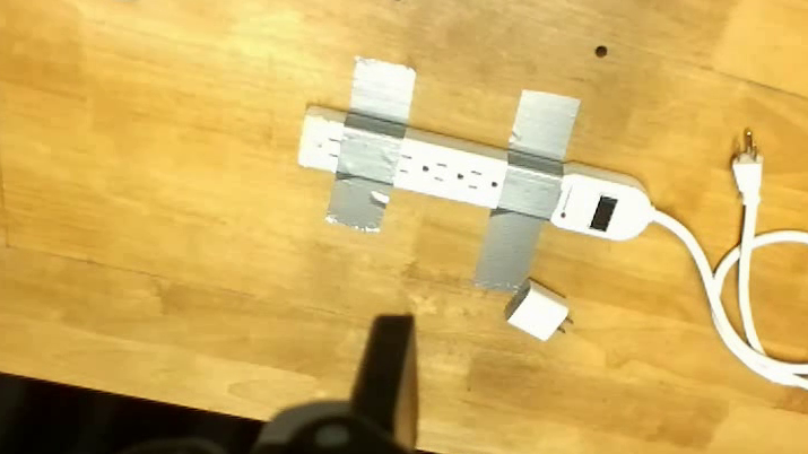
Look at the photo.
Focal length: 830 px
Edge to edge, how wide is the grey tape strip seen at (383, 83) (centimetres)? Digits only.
4.8
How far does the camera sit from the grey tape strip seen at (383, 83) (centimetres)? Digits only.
66.7
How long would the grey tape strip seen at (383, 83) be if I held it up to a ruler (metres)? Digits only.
0.143
